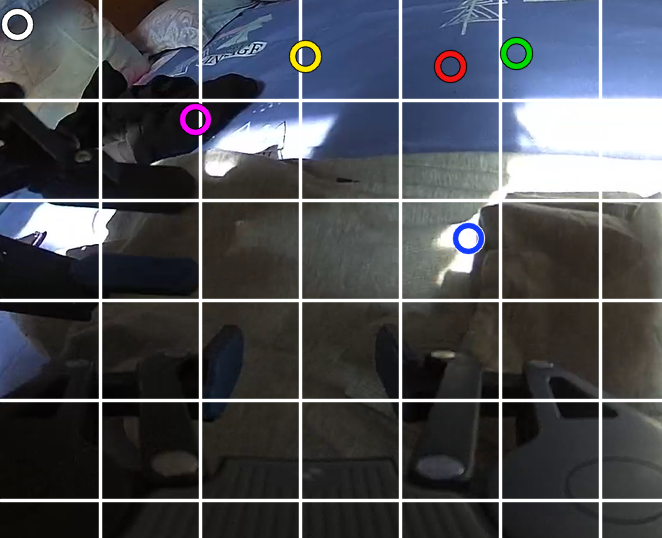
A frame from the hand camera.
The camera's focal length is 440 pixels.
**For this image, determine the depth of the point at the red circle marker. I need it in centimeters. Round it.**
Approximately 42 centimeters

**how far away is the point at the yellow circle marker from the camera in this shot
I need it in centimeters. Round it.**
Approximately 61 centimeters

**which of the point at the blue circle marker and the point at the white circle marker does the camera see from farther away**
The point at the white circle marker

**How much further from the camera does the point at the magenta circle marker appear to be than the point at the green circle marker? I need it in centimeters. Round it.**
Approximately 10 centimeters

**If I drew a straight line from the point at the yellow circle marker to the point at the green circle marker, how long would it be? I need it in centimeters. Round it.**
Approximately 33 centimeters

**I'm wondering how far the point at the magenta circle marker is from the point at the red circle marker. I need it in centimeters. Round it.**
Approximately 30 centimeters

